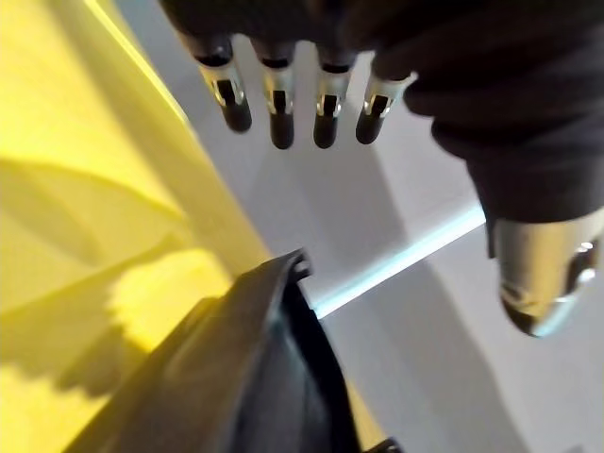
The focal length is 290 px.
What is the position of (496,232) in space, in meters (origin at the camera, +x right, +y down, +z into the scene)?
(0.074, -0.004, 0.115)

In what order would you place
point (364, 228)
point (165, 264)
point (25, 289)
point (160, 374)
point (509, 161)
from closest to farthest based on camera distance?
point (160, 374) → point (509, 161) → point (25, 289) → point (165, 264) → point (364, 228)

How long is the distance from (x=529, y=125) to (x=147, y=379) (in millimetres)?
112

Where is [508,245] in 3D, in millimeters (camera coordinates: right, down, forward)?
(77, 1, 114)

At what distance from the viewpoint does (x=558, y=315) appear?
0.435 feet

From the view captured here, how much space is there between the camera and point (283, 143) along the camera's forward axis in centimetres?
18.8

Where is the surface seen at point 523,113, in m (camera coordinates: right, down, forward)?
(0.052, -0.032, 0.072)

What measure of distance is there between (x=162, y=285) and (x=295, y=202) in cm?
51.8

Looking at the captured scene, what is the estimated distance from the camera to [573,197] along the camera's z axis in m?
0.088

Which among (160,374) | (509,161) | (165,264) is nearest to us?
(160,374)

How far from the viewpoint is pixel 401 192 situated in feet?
2.147

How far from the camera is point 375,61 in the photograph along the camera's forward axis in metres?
0.067

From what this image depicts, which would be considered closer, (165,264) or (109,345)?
(109,345)

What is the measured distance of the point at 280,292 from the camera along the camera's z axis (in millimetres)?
76

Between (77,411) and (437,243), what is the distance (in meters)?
0.674

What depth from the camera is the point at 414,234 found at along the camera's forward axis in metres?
0.666

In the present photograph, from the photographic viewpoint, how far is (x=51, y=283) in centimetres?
12.2

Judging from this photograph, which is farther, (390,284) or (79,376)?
(390,284)

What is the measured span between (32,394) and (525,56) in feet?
0.566

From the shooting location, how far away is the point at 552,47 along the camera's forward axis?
0.062 m

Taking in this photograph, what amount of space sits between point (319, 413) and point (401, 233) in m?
0.612

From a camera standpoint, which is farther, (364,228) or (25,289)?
(364,228)

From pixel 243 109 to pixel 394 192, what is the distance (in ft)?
1.802
